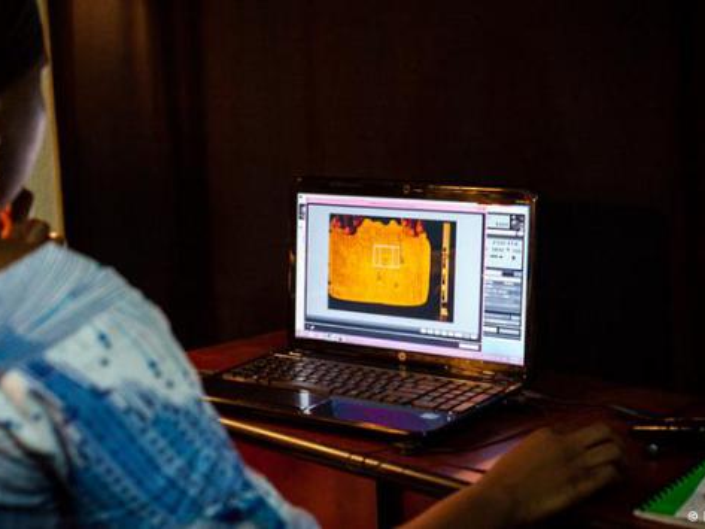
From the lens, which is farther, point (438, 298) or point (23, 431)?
point (438, 298)

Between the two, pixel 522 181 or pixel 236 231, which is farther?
pixel 236 231

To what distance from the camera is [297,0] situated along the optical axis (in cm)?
213

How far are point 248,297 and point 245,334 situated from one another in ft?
0.27

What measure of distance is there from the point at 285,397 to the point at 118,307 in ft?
3.50

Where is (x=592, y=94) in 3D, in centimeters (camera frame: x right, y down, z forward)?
(37, -26, 182)

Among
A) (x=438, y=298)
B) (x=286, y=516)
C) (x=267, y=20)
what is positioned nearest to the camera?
(x=286, y=516)

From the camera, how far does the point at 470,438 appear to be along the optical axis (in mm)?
1576

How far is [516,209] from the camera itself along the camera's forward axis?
5.72 feet

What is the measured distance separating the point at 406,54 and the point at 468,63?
0.13m

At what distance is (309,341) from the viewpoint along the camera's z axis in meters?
1.96

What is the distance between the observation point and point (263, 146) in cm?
225

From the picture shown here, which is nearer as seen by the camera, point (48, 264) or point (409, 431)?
point (48, 264)

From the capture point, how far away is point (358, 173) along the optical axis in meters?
2.12

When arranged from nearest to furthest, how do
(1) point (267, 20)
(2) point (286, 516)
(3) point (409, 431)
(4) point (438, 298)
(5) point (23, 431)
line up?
(5) point (23, 431) → (2) point (286, 516) → (3) point (409, 431) → (4) point (438, 298) → (1) point (267, 20)

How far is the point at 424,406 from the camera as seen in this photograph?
1.64 meters

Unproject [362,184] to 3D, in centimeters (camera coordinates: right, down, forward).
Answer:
(2, -13, 186)

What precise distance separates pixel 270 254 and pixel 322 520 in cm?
58

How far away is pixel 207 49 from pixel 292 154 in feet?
0.92

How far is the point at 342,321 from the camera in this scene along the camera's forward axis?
192cm

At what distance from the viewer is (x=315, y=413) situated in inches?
63.8

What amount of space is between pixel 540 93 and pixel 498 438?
0.59 m

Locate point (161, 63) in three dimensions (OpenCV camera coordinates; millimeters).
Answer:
(-380, -401, 2329)
